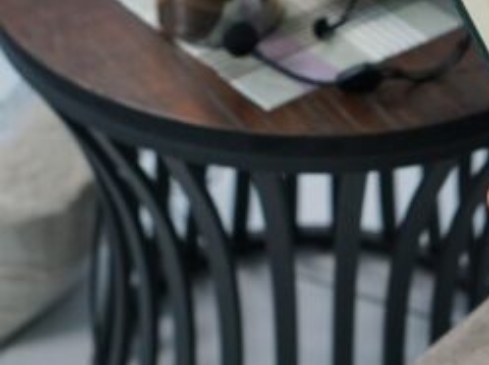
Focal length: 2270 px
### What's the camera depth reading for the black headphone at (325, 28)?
Roughly 180 cm.

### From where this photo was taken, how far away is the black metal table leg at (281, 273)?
Roughly 188 cm.

